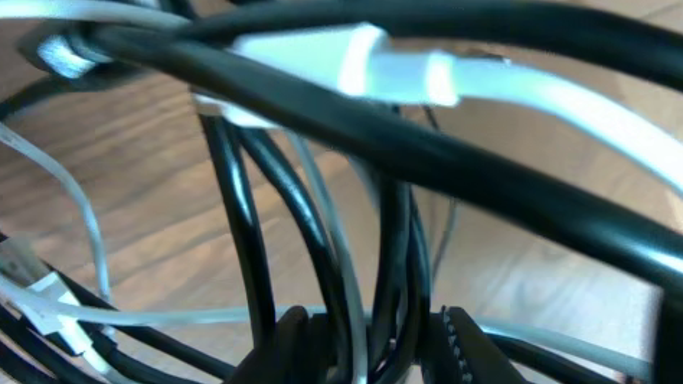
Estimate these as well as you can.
<question>Camera-wise, the surface at (373,259) or the surface at (101,201), which is closer?</question>
<answer>In this photo, of the surface at (373,259) and the surface at (101,201), the one closer to the camera is the surface at (101,201).</answer>
<question>I need to know which of the surface at (97,290) and the surface at (518,373) is farther from the camera.</question>
<answer>In this photo, of the surface at (97,290) and the surface at (518,373), the more distant one is the surface at (97,290).</answer>
<question>Need the closer of the surface at (267,191) and the surface at (493,117) to the camera.</question>
<answer>Measured from the camera, the closer of the surface at (267,191) and the surface at (493,117) is the surface at (267,191).</answer>
<question>Looking at this photo, what's the depth of the surface at (111,237)?</question>
<answer>From the lens, the surface at (111,237) is about 0.23 metres away.</answer>
<question>Straight-line distance, the surface at (97,290) to the surface at (101,201)?</question>
<answer>distance from the surface at (97,290) to the surface at (101,201) is roughly 0.04 metres</answer>
